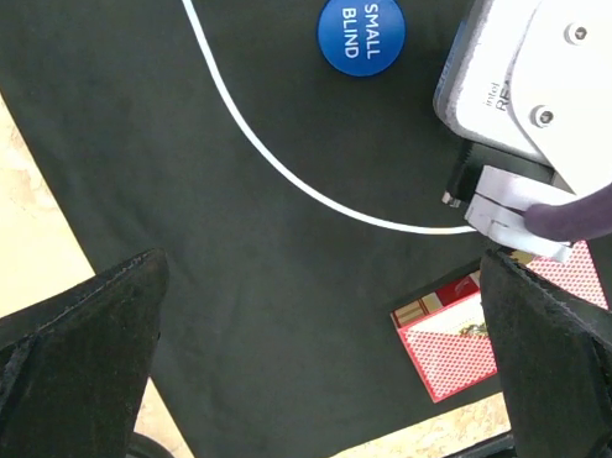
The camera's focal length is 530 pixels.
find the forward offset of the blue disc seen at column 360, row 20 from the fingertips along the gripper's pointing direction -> The blue disc seen at column 360, row 20 is 17.6 cm ahead.
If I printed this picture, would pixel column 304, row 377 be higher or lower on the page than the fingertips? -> In the picture, pixel column 304, row 377 appears lower than the fingertips.
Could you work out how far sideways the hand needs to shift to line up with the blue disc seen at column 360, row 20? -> 1.3 cm right.
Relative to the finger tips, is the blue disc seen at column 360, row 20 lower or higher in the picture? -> The blue disc seen at column 360, row 20 is higher in the picture.
